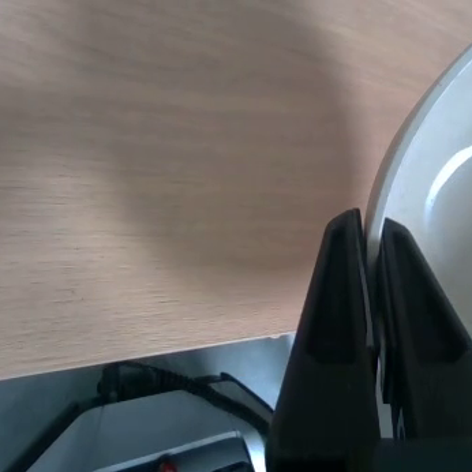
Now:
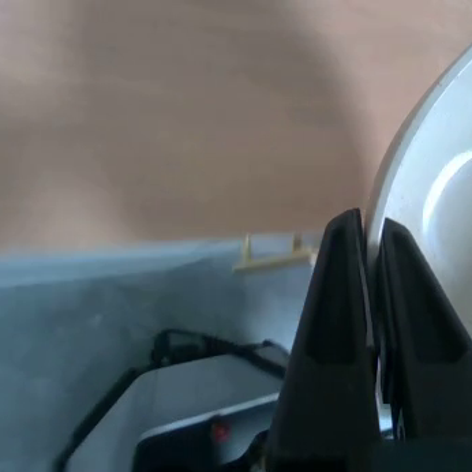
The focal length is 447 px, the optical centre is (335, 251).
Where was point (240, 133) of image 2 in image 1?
[190, 248]
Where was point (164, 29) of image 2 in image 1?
[106, 130]
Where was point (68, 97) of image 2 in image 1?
out of view
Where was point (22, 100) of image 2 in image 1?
out of view
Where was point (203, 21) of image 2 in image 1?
[155, 118]
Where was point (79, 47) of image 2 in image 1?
out of view
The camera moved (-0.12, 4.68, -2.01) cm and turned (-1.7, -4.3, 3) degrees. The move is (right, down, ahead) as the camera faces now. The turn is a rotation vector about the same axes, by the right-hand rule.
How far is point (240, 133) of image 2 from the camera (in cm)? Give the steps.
Same point in image 1: (190, 248)
Lens distortion: small
Corrected for the turn = (190, 248) rotated by (1.7, 4.3, -3) degrees = (226, 242)
Disparity in y = 242 - 133 = 109 px
Pixels from centre = 242 - 251 = -9 px
Depth = (focal length × move down - pixels from centre × move ahead) / disparity = (447 × 4.68 - (-9) × (-2.01)) / 109 = (2091.96 - 18.09) / 109 = 2073.87 / 109 = 19.0 cm
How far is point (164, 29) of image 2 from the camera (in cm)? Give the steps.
Same point in image 1: (106, 130)
Lens distortion: small
Corrected for the turn = (106, 130) rotated by (1.7, 4.3, -3) degrees = (139, 131)
Disparity in y = 131 - 29 = 102 px
Pixels from centre = 131 - 251 = -120 px
Depth = (focal length × move down - pixels from centre × move ahead) / disparity = (447 × 4.68 - (-120) × (-2.01)) / 102 = (2091.96 - 241.2) / 102 = 1850.76 / 102 = 18.1 cm
